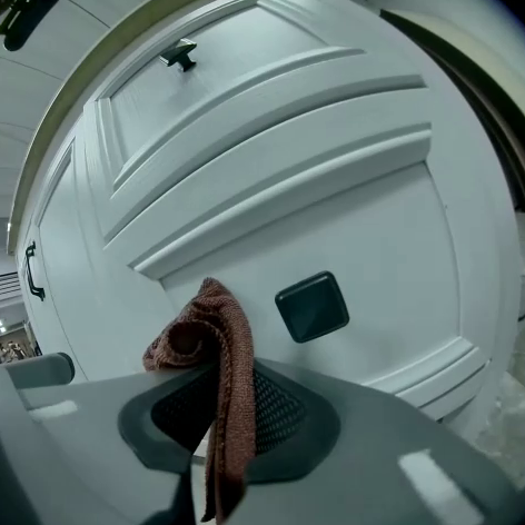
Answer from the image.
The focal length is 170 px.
The width across the knob at 314,307 works out to 1.2 in.
Seen from the camera, the knob at 314,307 lies at a depth of 3.0 in.
In this image, the depth of the cloth at 238,380 is roughly 3.3 in.
